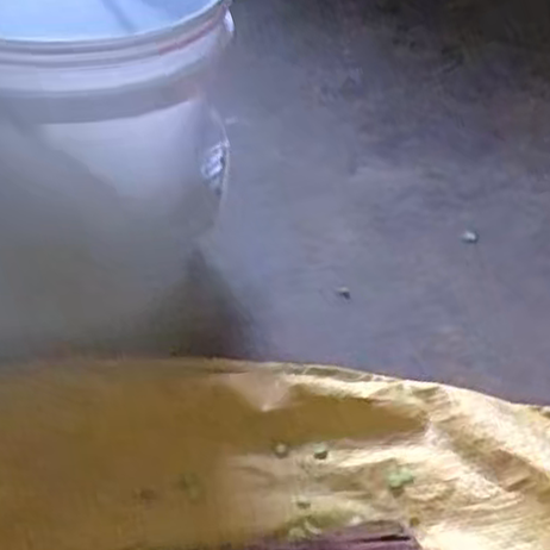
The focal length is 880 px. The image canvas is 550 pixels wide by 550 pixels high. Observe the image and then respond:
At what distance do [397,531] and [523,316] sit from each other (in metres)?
0.239

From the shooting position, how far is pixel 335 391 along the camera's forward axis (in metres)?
0.530

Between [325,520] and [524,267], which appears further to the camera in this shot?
[524,267]

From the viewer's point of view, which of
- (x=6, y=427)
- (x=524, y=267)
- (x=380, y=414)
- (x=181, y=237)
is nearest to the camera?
(x=6, y=427)

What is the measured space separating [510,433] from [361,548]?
0.108 meters

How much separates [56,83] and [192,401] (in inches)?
7.56

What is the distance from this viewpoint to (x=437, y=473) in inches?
19.44

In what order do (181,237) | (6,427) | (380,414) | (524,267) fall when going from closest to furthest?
1. (6,427)
2. (380,414)
3. (181,237)
4. (524,267)

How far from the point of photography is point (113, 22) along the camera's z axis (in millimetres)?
634

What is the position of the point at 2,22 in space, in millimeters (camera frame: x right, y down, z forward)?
(-193, -179, 631)

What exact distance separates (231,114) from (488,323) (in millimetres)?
306

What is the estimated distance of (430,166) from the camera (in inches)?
31.24

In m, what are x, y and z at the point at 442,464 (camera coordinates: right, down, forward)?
(0.095, 0.107, 0.497)

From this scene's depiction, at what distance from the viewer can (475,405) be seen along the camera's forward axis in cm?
51.8

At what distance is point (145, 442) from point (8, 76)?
0.683 ft

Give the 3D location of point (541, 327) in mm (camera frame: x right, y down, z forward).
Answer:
(189, 38, 637)

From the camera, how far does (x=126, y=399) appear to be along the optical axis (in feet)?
1.651

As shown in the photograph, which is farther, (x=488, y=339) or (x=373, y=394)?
(x=488, y=339)

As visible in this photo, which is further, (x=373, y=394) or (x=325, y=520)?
(x=373, y=394)

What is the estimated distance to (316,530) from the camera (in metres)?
0.467

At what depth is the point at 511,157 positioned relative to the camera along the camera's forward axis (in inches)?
32.82

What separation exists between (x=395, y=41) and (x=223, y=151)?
0.340 m

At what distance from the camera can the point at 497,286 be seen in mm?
668
